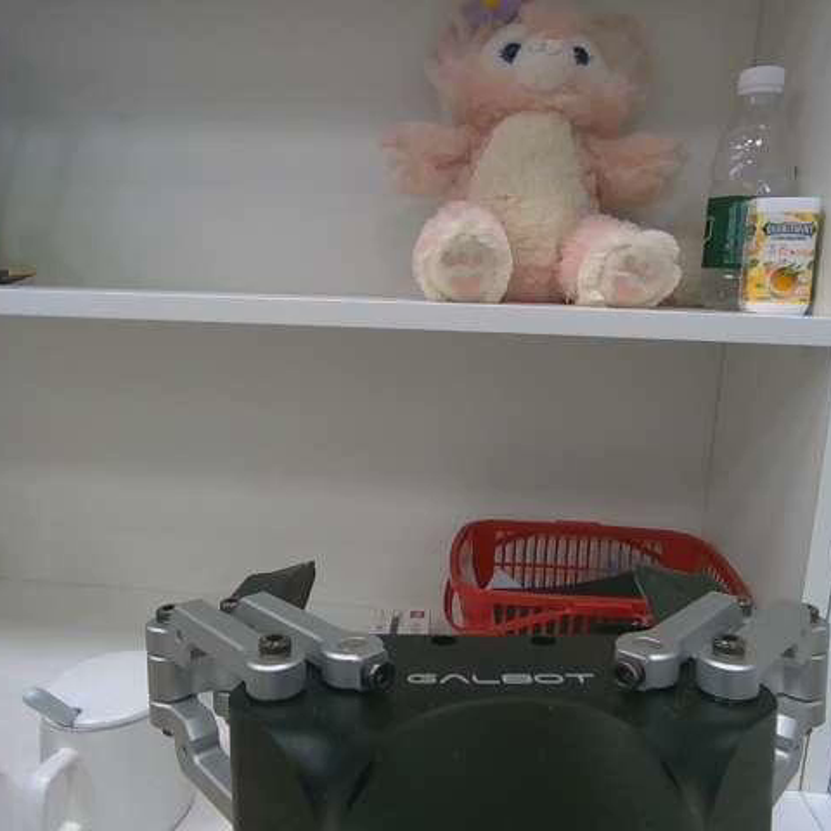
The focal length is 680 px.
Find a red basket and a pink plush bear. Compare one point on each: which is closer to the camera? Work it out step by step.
Red basket: at (546, 554), depth: about 71.4 cm
Pink plush bear: at (542, 90), depth: about 53.6 cm
Comparison: 53.6 < 71.4
Answer: pink plush bear
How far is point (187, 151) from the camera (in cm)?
67.8
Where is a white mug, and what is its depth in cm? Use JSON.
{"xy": [108, 774], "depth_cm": 40.5}
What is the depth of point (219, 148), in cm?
67.5
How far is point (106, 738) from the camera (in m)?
0.40
